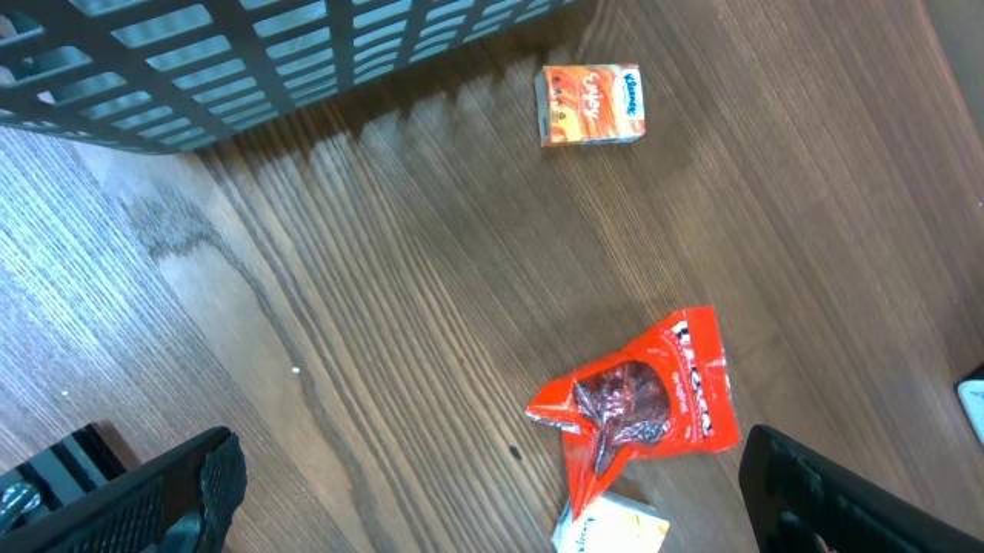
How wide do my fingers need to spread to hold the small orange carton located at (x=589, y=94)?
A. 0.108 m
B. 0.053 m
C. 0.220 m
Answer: B
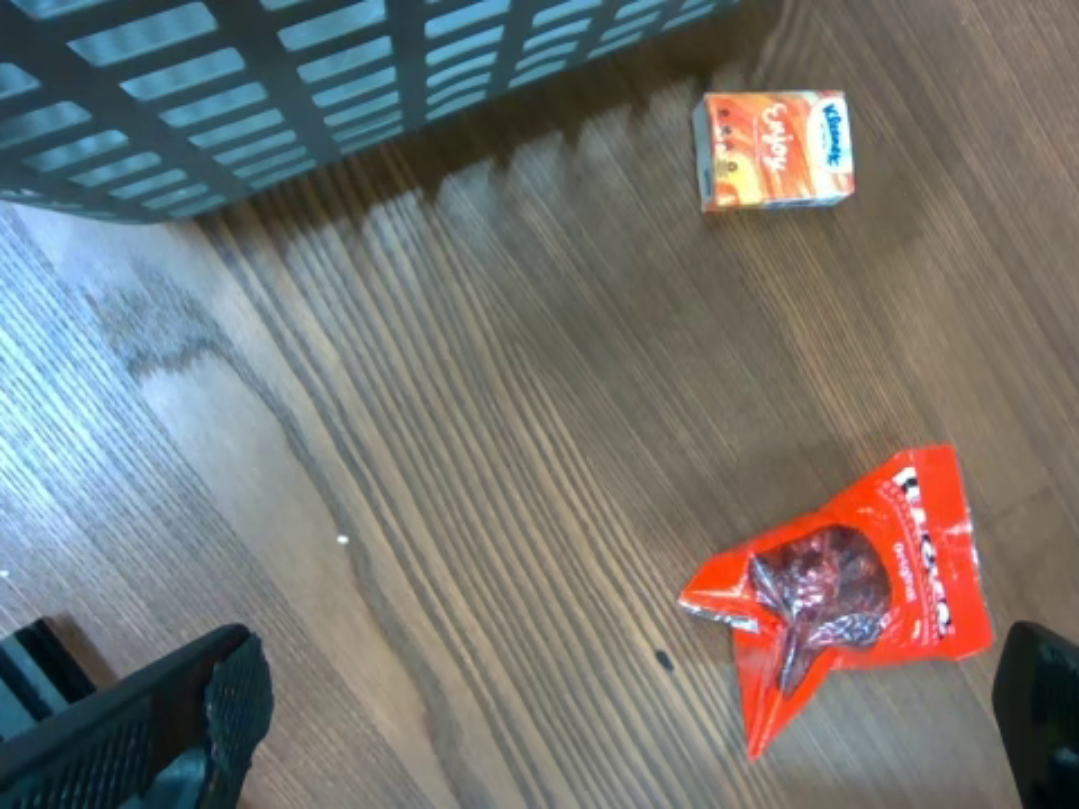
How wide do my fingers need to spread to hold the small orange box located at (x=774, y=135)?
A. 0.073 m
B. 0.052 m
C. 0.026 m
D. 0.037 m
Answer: B
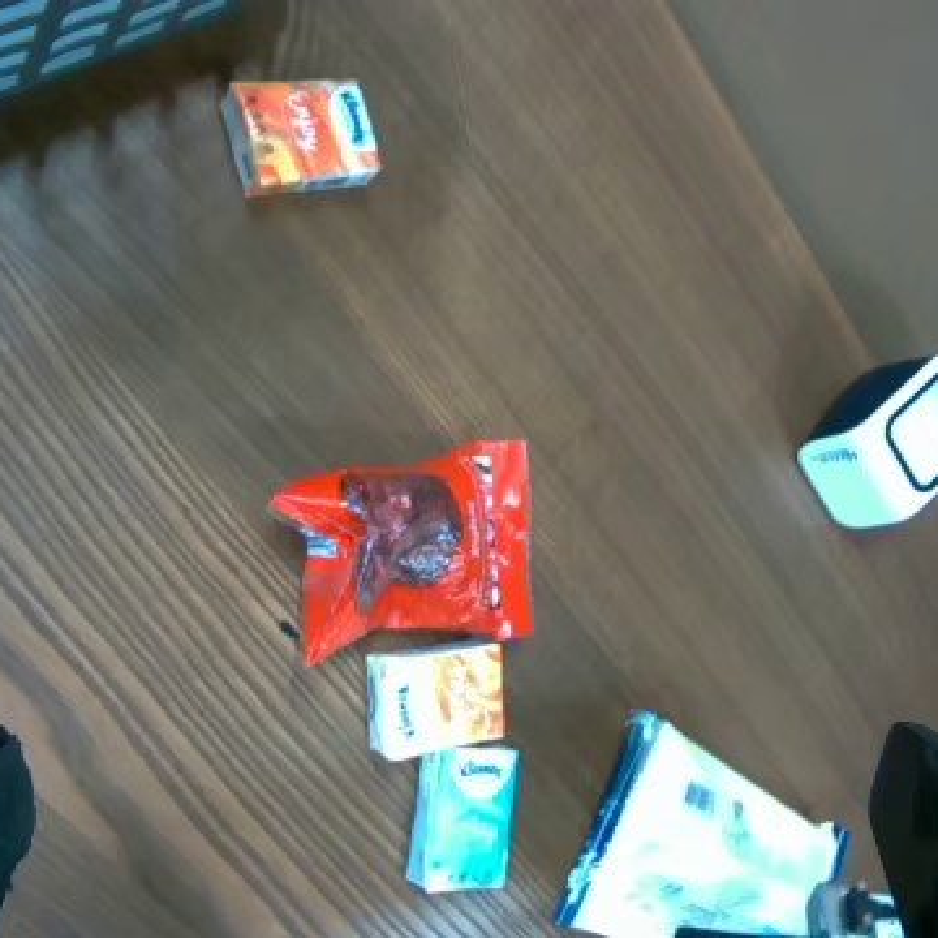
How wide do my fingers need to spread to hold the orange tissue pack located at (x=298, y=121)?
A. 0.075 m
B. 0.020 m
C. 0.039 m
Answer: A
